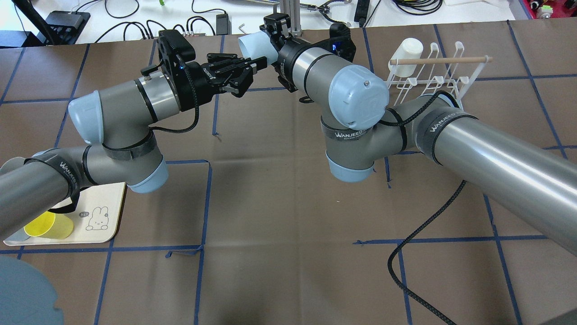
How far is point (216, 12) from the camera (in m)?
1.251
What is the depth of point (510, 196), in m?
0.332
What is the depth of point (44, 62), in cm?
109.5
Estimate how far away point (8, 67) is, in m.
1.093
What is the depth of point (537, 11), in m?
1.134
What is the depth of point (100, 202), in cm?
86.3
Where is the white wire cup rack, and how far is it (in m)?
(460, 67), 0.983 m
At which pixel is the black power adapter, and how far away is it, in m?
(223, 25), 1.201 m
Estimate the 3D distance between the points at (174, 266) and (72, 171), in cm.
35.9
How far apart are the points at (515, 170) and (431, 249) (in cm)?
49.4
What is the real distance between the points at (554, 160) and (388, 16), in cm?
104.4
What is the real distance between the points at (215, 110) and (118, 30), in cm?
63.4
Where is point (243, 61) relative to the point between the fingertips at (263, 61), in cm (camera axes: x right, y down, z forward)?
-3.7, 0.7, -2.0
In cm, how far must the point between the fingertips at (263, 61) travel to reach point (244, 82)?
8.4
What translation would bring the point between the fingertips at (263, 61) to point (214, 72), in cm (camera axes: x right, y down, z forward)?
-8.4, 3.6, -4.8
